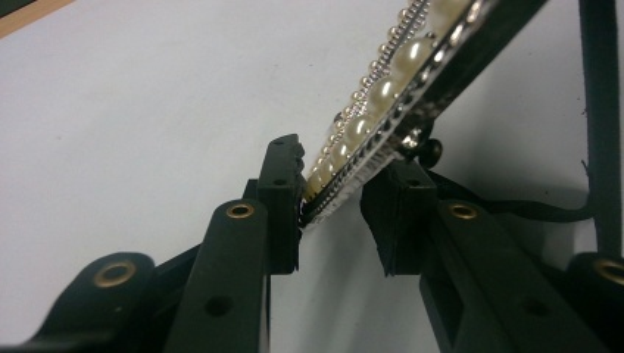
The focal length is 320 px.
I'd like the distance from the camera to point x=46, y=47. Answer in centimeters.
About 24.9 cm.

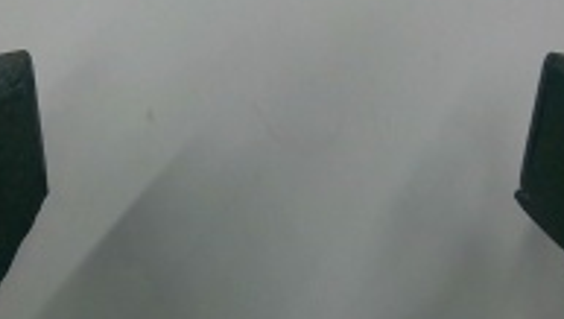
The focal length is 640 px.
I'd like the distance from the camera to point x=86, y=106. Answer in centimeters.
About 12.4 cm.

